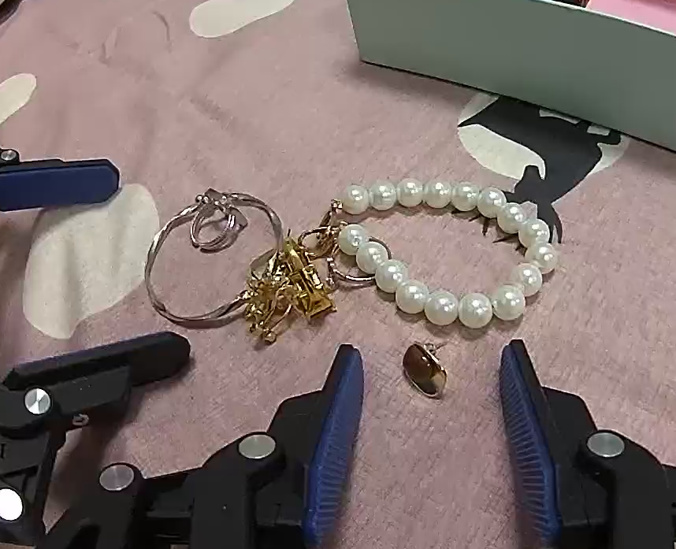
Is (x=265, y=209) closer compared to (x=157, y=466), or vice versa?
(x=157, y=466)

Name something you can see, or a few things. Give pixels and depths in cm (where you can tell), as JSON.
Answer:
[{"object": "pearl bracelet", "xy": [451, 253]}, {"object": "small brown earring", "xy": [424, 371], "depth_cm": 12.1}]

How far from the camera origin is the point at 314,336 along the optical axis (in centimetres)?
13.9

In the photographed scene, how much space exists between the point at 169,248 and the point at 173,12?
204 mm

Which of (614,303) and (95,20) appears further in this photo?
(95,20)

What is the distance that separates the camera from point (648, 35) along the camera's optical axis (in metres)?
0.120

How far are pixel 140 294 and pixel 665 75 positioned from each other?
19.3cm

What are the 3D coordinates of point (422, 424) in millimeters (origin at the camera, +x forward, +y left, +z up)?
(116, -20, -38)

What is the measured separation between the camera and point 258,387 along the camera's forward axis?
13.3 centimetres

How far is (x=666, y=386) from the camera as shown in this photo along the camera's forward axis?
0.102 m

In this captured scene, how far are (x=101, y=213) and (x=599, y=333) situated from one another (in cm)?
17.9

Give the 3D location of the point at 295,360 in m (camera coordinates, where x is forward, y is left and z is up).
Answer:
(0.136, 0.013, -0.024)

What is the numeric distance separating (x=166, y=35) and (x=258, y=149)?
140 mm

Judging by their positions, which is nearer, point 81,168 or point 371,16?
point 81,168

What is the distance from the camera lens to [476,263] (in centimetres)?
14.2

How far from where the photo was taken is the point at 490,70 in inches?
6.99

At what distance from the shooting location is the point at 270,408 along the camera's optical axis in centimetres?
12.9

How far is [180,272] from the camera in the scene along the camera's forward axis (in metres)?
0.159
